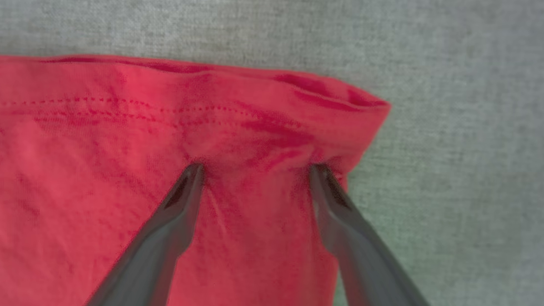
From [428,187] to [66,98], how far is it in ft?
0.457

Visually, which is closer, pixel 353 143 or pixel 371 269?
pixel 371 269

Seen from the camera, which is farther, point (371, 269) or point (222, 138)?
point (222, 138)

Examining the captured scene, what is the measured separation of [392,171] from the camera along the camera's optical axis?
4.11 inches

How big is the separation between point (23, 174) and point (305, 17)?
123mm

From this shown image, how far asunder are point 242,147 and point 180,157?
0.024m

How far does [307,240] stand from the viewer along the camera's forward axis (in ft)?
0.348

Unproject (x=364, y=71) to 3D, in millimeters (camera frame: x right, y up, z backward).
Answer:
(33, 29, -98)

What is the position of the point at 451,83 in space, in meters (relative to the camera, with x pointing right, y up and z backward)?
(0.062, 0.024, -0.097)

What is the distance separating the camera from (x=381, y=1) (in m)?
0.093

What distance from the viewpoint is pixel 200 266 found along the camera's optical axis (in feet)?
0.345

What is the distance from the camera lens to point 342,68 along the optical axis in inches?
3.87

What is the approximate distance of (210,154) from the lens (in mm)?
100

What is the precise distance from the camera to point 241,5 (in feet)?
0.307

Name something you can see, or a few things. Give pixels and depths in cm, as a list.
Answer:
- grey cushion (480,126): 9.8 cm
- hem (231,72): 9.3 cm

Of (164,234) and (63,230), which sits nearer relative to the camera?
(164,234)

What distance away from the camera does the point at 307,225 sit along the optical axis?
105 mm

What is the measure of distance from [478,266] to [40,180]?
0.176 metres
